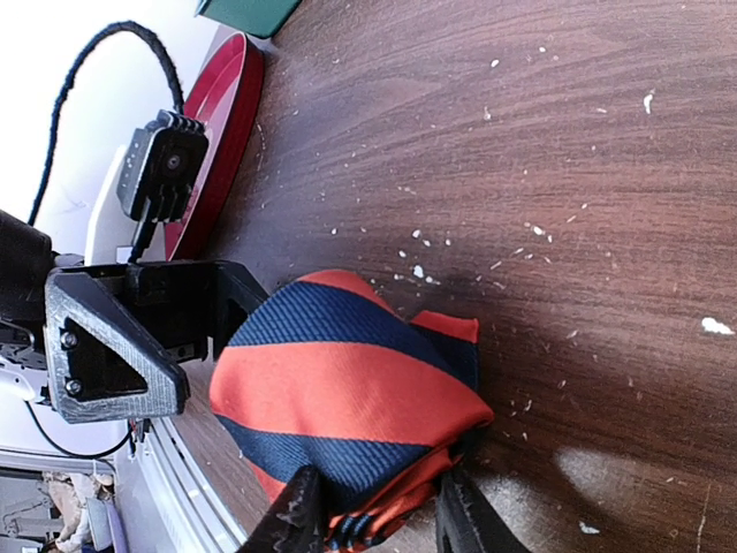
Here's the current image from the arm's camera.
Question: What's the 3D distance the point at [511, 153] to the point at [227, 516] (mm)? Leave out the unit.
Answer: 284

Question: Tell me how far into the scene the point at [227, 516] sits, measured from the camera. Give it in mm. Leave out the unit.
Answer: 230

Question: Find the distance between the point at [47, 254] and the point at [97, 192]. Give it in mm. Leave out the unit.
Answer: 517

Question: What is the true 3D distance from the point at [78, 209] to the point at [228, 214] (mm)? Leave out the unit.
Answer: 483

